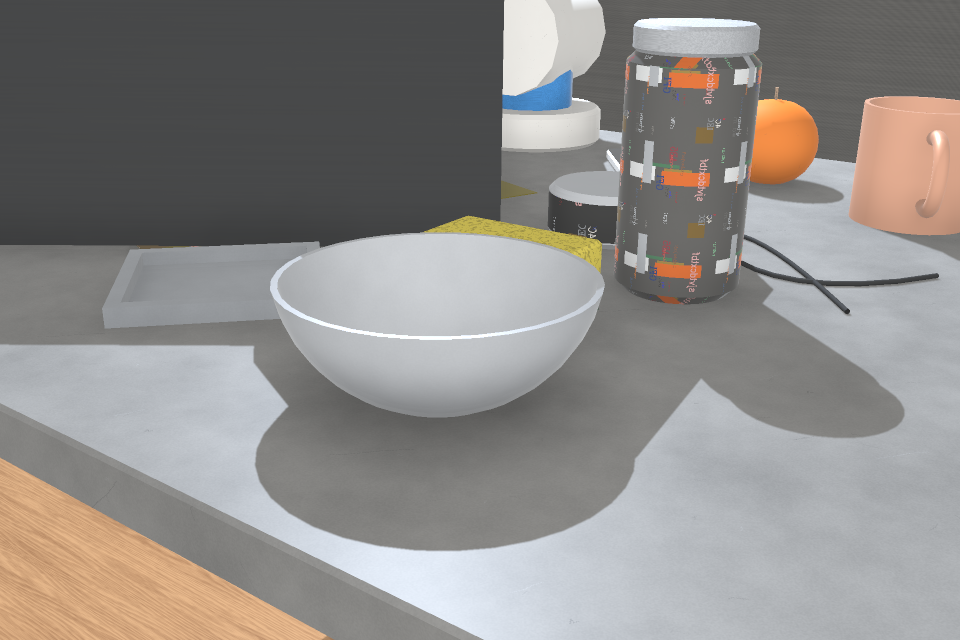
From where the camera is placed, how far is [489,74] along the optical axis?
61.5cm

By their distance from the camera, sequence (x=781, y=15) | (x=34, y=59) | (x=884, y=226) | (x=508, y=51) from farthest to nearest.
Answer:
(x=781, y=15) → (x=508, y=51) → (x=884, y=226) → (x=34, y=59)

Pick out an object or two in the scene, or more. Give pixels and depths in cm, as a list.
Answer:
- tray (198,282): 57.6 cm

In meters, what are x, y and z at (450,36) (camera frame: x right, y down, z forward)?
(-0.018, -0.171, 0.607)

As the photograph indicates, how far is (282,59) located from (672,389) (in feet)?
1.057

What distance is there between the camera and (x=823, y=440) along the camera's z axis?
1.338ft

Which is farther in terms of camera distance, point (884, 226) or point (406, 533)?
point (884, 226)

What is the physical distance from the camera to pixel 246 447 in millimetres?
398

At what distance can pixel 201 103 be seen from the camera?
0.619 meters

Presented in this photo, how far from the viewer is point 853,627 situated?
0.297 metres

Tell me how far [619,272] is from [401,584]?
0.299 metres

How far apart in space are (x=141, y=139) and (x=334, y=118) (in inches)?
4.79

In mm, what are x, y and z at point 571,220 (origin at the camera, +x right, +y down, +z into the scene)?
(60, -65, 657)

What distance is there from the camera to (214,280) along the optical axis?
58.0 centimetres

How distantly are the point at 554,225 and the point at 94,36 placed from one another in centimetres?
31.0

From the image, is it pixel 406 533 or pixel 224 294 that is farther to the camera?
pixel 224 294

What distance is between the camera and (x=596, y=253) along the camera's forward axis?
530 mm

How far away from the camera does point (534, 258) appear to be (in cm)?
48.4
